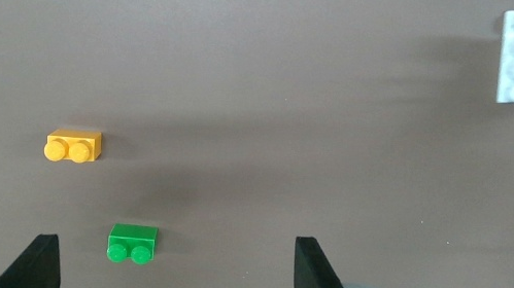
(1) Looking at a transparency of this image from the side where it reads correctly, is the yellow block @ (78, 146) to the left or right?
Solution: Left.
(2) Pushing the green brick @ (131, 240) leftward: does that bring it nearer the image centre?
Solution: No.
